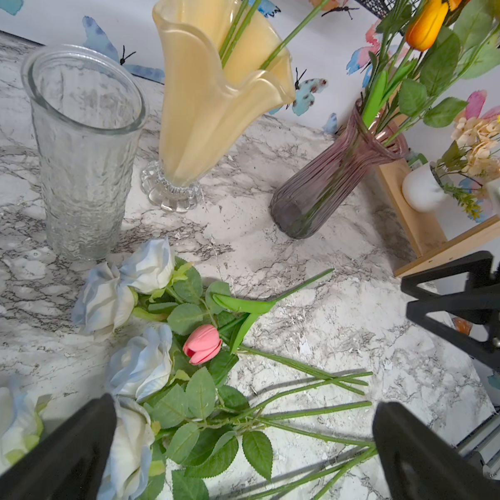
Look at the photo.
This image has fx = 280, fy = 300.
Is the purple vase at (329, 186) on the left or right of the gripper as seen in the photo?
Right.
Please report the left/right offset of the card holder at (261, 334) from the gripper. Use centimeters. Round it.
I'd need a view that shows the card holder, and this one doesn't.
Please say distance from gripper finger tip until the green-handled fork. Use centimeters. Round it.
I don't see any green-handled fork in this image.
